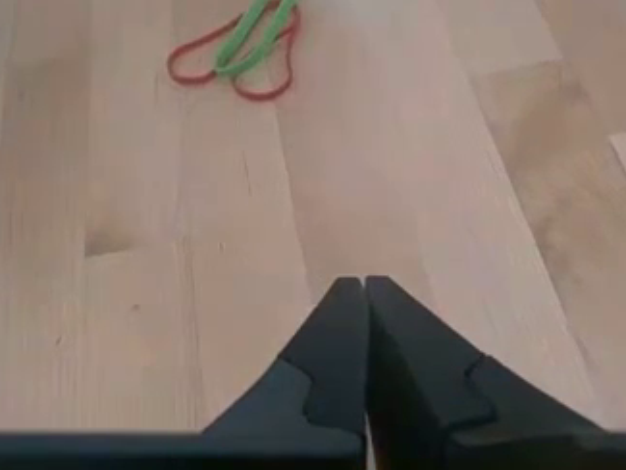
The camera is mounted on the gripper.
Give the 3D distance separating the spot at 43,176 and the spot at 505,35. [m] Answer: Roughly 0.235m.
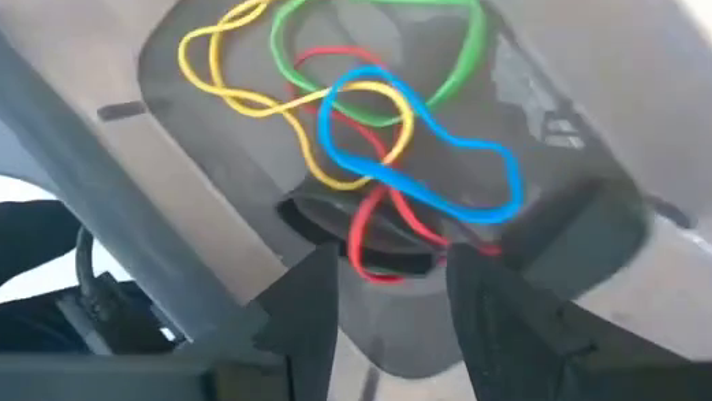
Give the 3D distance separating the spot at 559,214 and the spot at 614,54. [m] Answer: Roughly 0.054m.
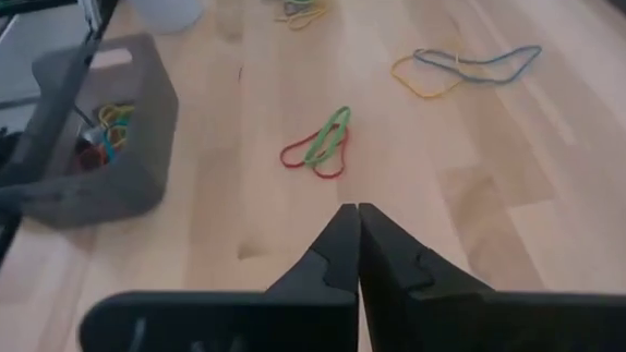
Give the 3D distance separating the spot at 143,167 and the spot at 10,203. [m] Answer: Roughly 0.110m.
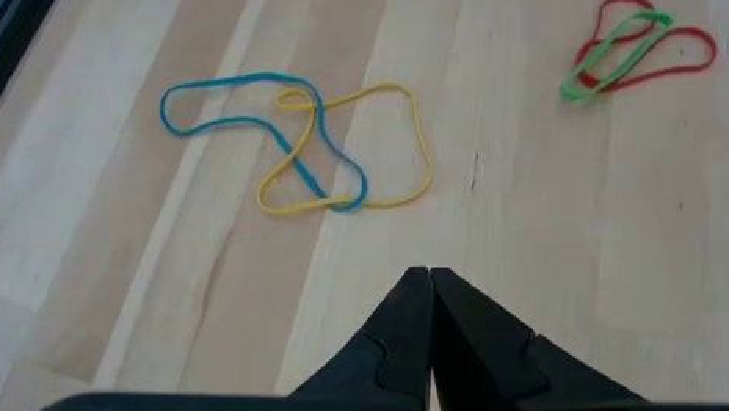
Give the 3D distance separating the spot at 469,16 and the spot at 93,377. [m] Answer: Roughly 0.291m.
